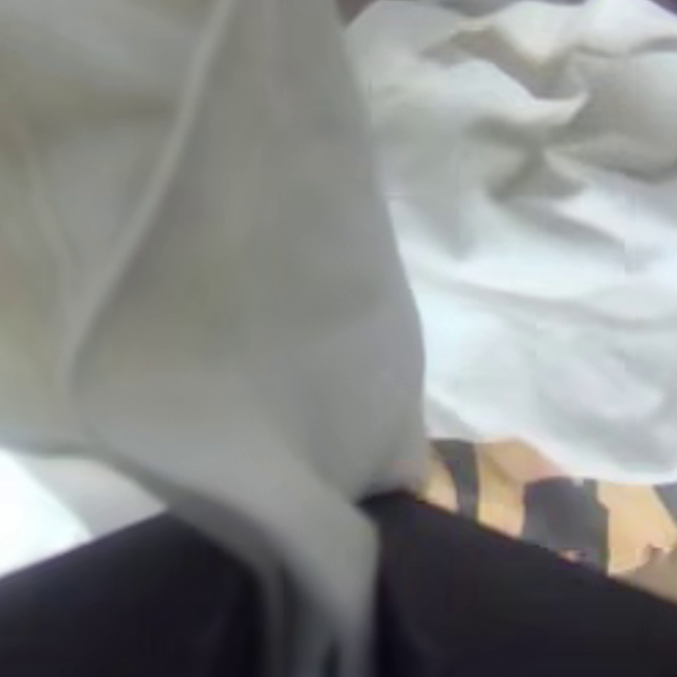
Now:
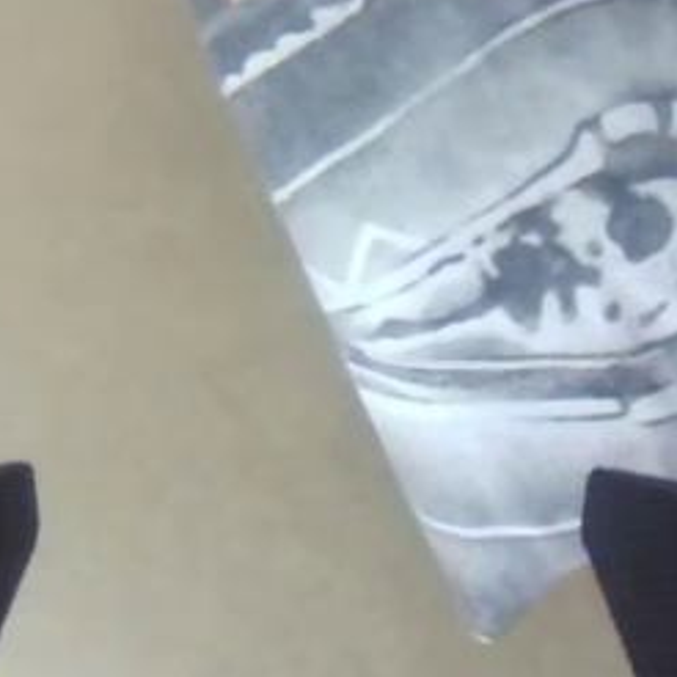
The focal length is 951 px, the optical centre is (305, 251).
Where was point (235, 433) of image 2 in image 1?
hidden
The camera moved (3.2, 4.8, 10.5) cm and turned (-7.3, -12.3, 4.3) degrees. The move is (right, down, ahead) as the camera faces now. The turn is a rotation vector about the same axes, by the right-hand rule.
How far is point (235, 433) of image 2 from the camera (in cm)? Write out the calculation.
Same point in image 1: hidden, so can't triangulate
Depth ≈ 20.9 cm
